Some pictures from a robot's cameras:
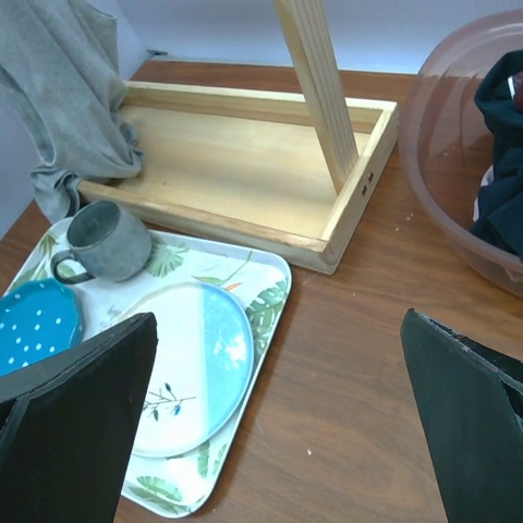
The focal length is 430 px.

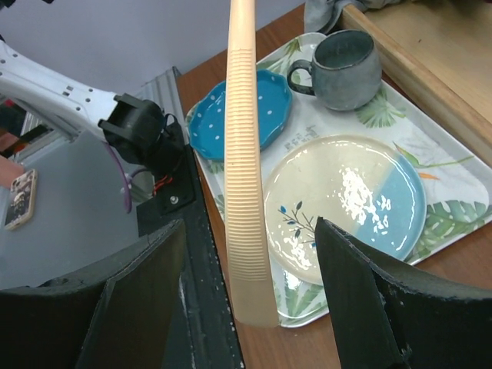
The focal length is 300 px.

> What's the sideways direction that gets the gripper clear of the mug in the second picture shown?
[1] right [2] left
2
